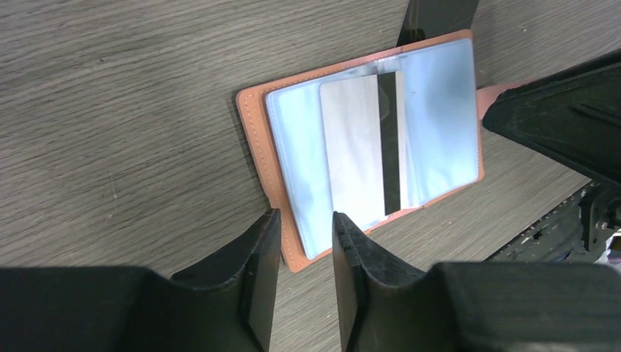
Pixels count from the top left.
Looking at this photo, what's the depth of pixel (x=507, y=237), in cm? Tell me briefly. The z-distance from the camera to pixel (x=507, y=237) is 28.4 cm.
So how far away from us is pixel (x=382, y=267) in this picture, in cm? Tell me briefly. The camera sees pixel (x=382, y=267) at a depth of 7.9 cm.
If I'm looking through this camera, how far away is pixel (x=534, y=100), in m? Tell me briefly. The distance between the lens and pixel (x=534, y=100) is 0.145 m.
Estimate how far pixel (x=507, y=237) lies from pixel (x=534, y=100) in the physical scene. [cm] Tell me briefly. The real-world distance between pixel (x=534, y=100) and pixel (x=507, y=237) is approximately 18.2 cm.
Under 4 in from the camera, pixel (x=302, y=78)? Nope.
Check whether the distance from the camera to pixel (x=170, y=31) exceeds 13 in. Nope.
